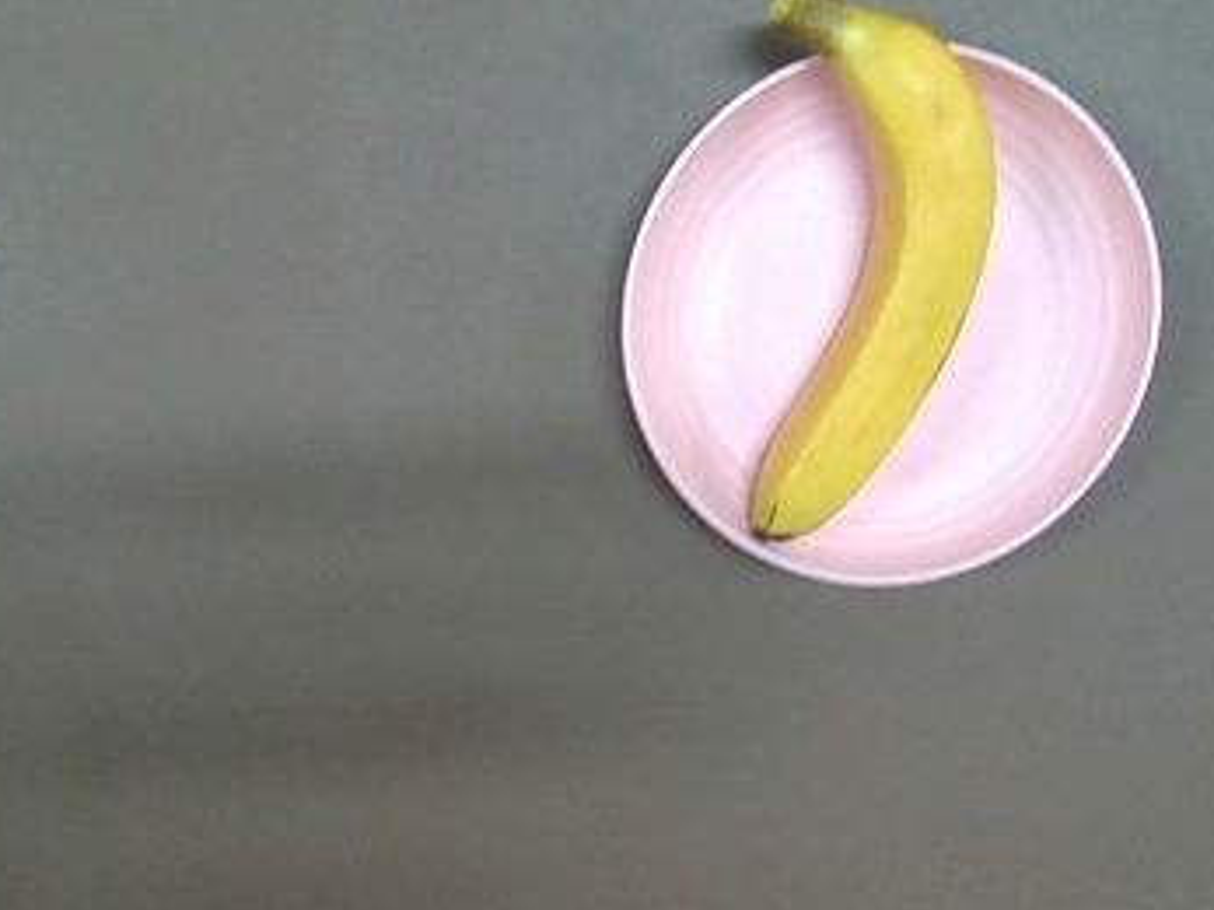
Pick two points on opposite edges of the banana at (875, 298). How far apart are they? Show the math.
Real span ≈ 15.8 cm
Endpoints: (868, 478), (887, 16)
Span in pixels = √((887 - 868)² + (478 - 16)²) = 462 px
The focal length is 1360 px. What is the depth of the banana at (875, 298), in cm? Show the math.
Depth = focal length · real span / span in pixels = 1360 · 15.8 / 462 = 46.5 cm
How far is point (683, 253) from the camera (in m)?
0.513
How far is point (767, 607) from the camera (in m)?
0.559
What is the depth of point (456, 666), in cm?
57.5
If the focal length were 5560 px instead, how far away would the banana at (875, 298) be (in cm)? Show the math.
Depth = focal length · real span / span in pixels = 5560 · 15.8 / 462 = 190.1 cm
